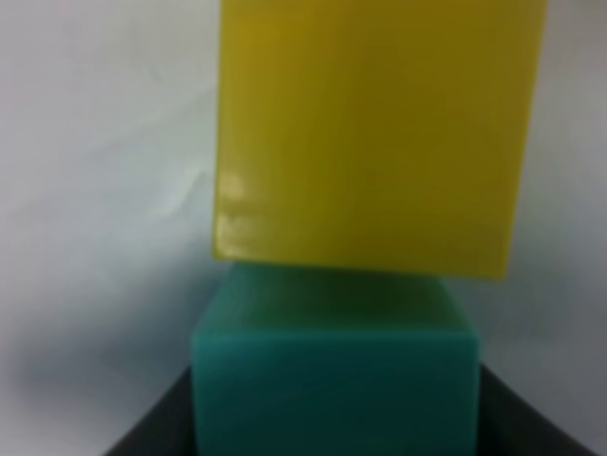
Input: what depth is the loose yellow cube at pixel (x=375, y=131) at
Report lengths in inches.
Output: approx. 3.4 inches
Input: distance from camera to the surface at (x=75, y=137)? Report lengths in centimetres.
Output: approx. 10.9 centimetres
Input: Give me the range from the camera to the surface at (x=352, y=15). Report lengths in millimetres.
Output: approx. 85 millimetres
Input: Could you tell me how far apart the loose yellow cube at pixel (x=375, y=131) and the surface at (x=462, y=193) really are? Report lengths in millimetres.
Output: approx. 16 millimetres
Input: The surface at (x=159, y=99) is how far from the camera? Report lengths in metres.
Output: approx. 0.108 metres
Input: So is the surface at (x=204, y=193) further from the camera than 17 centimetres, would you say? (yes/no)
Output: no
